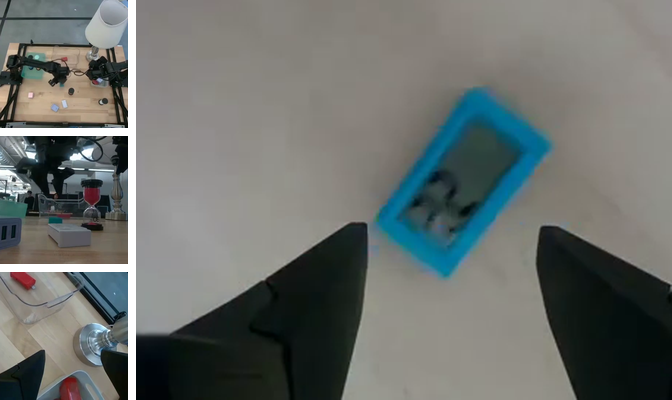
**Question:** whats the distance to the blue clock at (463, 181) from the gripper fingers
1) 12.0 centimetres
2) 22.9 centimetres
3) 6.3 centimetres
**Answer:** 3

